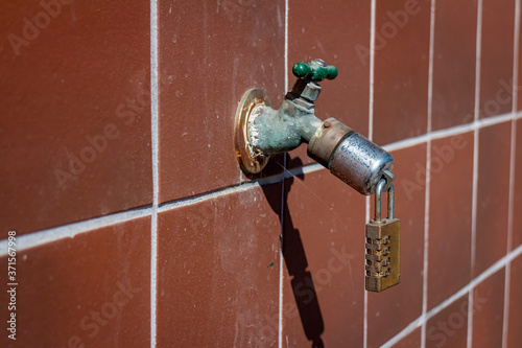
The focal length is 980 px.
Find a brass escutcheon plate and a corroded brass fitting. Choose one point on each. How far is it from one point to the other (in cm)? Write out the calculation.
Brass escutcheon plate: pixel (242, 132), depth ~ 75.7 cm
Corroded brass fitting: pixel (310, 131), depth ~ 72.8 cm
Difference across the image ~ 5.1 cm
Depth difference = 75.7 - 72.8 = 2.9 cm
Total distance = sqrt(difference across the image**2 + depth difference**2) = sqrt(5.1**2 + 2.9**2) = 5.9 cm
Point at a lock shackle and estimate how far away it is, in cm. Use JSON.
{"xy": [379, 200], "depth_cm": 72.2}
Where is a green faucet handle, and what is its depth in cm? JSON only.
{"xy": [314, 70], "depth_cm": 71.1}
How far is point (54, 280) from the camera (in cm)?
62.0
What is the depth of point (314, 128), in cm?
72.6
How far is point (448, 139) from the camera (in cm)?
109.6
